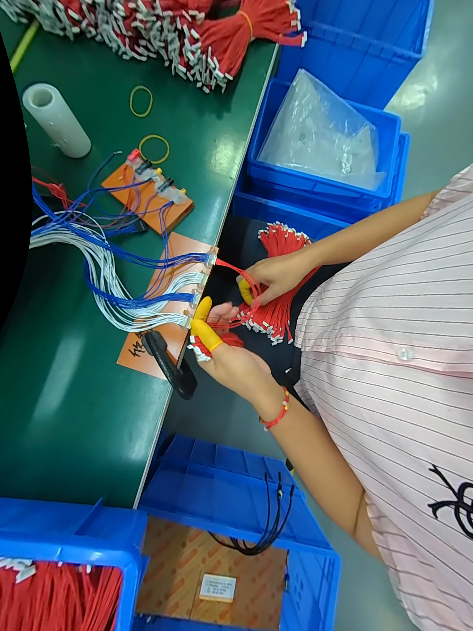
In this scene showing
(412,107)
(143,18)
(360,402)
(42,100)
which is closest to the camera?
(360,402)

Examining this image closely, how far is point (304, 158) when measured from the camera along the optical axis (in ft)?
2.185

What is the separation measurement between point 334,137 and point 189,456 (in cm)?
117.5

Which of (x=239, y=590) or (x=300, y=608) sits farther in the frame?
(x=239, y=590)

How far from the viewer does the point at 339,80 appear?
838 millimetres

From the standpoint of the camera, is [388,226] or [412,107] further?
[412,107]

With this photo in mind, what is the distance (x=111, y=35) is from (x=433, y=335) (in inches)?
24.38

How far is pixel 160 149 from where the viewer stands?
0.343 metres

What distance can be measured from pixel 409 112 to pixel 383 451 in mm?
1991

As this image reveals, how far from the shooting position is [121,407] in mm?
281

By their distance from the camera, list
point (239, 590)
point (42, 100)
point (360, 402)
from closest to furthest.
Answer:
1. point (360, 402)
2. point (42, 100)
3. point (239, 590)

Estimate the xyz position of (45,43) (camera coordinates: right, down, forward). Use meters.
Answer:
(-0.330, -0.470, 0.370)

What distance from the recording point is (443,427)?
17.6cm

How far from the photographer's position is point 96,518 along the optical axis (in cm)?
23.0

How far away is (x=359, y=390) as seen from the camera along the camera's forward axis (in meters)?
0.229

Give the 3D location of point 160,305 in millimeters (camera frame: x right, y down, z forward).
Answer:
(-104, -14, 293)

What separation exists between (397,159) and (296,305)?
0.705 metres

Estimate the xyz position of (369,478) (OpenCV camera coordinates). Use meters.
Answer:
(0.139, 0.170, 0.224)

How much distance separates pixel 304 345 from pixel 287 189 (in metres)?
0.561

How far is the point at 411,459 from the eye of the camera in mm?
182

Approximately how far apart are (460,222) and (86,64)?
2.047ft

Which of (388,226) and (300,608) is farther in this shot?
(300,608)

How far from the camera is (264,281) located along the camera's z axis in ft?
1.263
